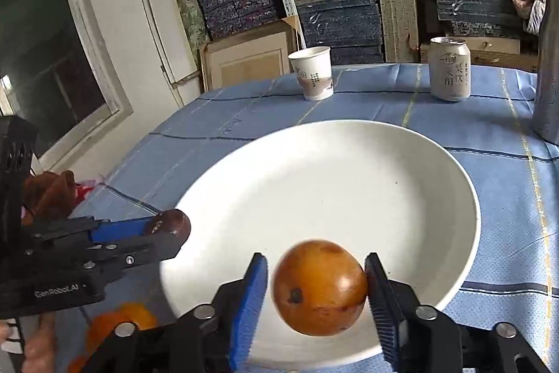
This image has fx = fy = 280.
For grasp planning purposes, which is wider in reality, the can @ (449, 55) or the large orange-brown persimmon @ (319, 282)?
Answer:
can
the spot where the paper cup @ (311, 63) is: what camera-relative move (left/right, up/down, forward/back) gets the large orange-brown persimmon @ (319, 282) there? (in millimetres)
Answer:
left: 10, then up: 237, then forward: 316
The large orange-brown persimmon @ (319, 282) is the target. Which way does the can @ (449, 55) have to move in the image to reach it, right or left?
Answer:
left
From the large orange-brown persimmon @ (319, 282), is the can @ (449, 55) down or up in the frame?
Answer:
up
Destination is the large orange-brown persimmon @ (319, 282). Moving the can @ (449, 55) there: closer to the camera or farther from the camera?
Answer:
closer
